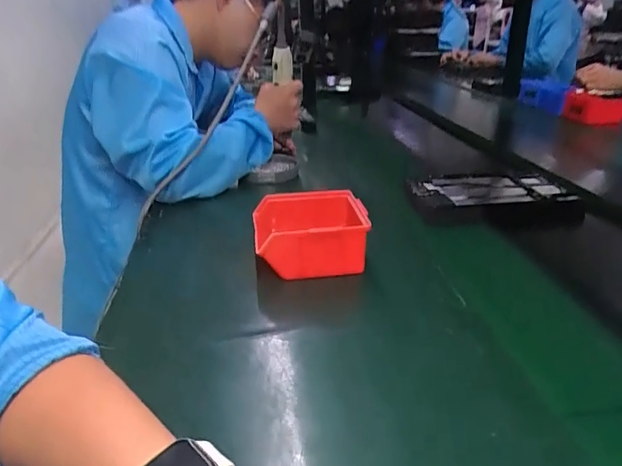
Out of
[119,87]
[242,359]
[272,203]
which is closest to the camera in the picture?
[242,359]

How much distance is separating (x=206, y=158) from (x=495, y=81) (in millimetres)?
1381

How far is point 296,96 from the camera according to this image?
0.847 meters

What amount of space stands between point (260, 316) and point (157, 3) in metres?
0.583

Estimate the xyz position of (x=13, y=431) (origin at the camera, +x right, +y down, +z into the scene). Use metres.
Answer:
(-0.180, 0.121, 0.288)

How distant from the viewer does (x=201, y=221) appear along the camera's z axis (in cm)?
77.1

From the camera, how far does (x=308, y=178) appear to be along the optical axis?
0.881m

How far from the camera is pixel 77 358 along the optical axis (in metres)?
0.331

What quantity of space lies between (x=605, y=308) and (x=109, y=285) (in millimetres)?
848

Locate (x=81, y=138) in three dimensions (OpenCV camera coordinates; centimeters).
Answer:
(-37.5, -15.5, 77.8)

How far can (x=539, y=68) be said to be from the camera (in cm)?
201.9

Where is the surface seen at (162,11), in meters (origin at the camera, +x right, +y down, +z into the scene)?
(-0.240, -0.357, 0.767)

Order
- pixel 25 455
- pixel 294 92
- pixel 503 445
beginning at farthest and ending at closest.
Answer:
pixel 294 92 > pixel 503 445 > pixel 25 455

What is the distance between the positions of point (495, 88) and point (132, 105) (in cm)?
150.4

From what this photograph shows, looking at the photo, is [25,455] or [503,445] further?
[503,445]

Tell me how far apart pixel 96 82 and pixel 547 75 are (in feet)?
6.195

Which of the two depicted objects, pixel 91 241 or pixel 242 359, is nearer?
pixel 242 359

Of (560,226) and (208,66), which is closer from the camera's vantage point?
(560,226)

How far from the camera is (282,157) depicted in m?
0.938

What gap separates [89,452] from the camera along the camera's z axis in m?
0.278

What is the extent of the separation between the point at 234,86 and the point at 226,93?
47 millimetres

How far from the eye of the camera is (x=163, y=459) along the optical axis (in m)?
0.264

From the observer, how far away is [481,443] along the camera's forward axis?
0.342 m
